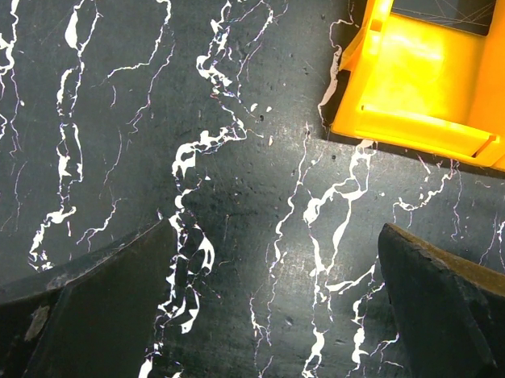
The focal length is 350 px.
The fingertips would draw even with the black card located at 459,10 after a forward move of 0.20 meters.
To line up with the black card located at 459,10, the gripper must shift right.
